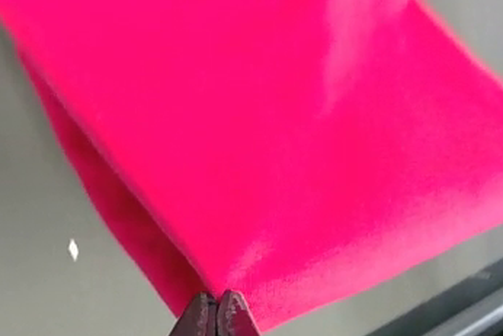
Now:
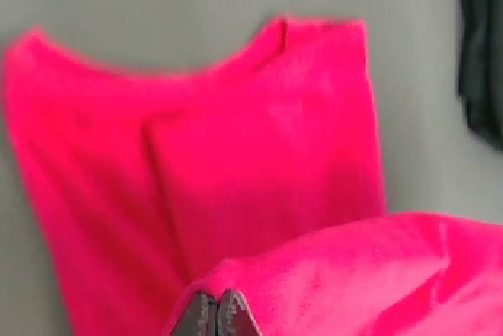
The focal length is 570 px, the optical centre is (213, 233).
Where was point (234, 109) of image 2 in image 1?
out of view
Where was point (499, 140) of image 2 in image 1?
out of view
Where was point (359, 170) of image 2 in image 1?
out of view
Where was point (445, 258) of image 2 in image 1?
out of view
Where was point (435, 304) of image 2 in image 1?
out of view
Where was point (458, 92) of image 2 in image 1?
out of view
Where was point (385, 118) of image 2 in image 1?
out of view
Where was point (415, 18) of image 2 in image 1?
out of view
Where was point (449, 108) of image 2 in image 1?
out of view
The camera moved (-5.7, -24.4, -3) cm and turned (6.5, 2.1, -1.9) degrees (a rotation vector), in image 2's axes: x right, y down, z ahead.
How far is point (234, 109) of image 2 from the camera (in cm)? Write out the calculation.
In image 1: out of view, so can't triangulate
Estimated depth ≈ 28.2 cm
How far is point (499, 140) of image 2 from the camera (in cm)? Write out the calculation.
In image 1: out of view, so can't triangulate
Estimated depth ≈ 41.6 cm
